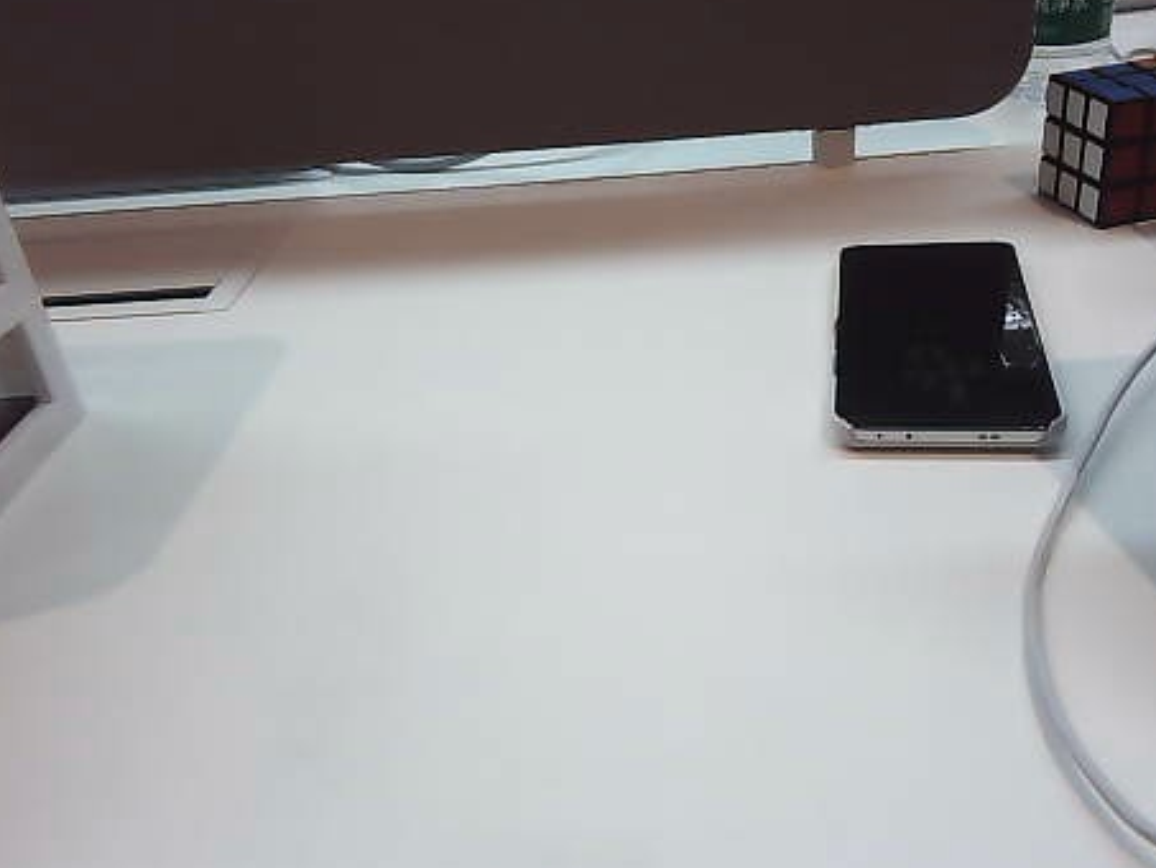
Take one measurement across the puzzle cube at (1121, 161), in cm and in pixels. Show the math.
True size ≈ 7.4 cm
Opposite edges: (1106, 65), (1132, 224)
Size in pixels = √((1132 − 1106)² + (224 − 65)²) = 161 px
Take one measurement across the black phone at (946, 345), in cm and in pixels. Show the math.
True size ≈ 7.8 cm
Opposite edges: (833, 345), (1044, 345)
Size in pixels = 1044 − 833 = 211 px
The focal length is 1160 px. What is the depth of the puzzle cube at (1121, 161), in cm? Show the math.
Distance = focal length × true size ÷ size in pixels = 1160 × 7.4 ÷ 161 = 53.3 cm
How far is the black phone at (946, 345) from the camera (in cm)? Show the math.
Distance = focal length × true size ÷ size in pixels = 1160 × 7.8 ÷ 211 = 42.9 cm
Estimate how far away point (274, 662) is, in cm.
33.6
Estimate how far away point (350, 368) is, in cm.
49.1
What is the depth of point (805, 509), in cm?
37.9
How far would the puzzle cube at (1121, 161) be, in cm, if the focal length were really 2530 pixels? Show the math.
Distance = focal length × true size ÷ size in pixels = 2530 × 7.4 ÷ 161 = 116.3 cm
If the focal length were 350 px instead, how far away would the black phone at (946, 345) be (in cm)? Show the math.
Distance = focal length × true size ÷ size in pixels = 350 × 7.8 ÷ 211 = 12.9 cm
